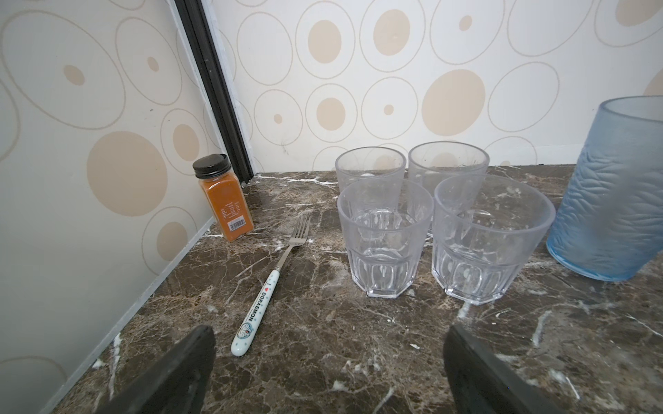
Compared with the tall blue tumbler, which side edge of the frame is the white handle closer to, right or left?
left
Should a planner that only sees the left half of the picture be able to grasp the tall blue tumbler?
no
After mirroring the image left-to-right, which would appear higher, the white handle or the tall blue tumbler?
the tall blue tumbler
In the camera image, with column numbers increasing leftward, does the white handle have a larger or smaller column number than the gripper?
larger
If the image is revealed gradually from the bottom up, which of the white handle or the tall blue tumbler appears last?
the tall blue tumbler
